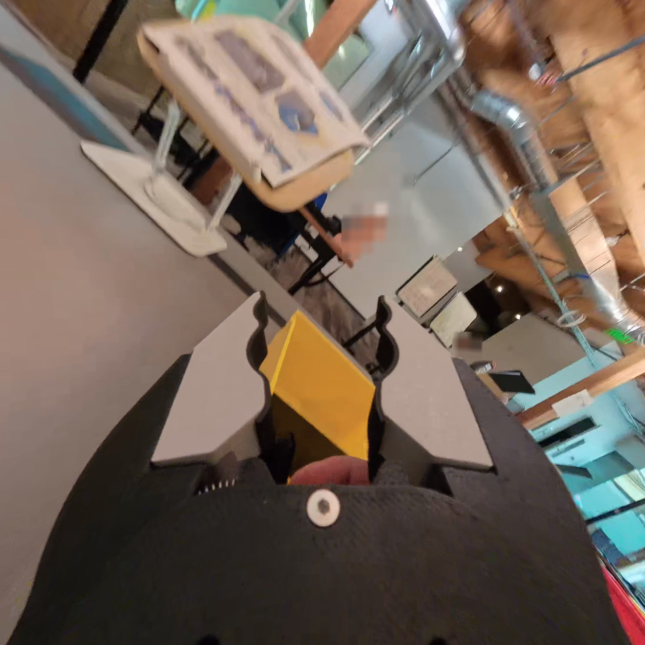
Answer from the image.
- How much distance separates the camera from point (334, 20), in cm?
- about 205.1cm
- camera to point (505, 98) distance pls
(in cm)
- about 263.9cm
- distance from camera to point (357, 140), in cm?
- about 55.6cm
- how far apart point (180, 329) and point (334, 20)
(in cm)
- about 288.3cm
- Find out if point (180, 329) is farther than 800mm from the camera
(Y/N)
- N
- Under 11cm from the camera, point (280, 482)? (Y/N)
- N
